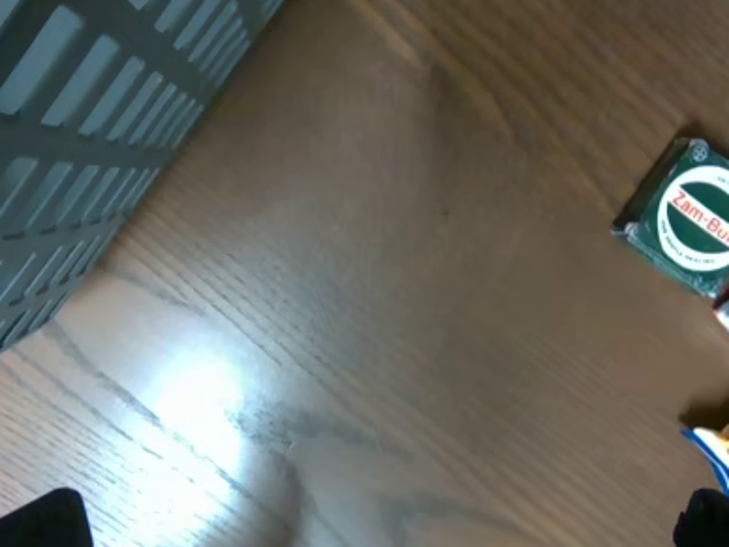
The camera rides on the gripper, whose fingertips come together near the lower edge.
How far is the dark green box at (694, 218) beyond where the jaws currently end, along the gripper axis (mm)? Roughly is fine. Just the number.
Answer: 246
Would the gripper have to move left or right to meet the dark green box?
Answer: right
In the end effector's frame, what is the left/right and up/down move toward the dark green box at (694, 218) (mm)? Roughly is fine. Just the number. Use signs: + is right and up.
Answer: 170, -27
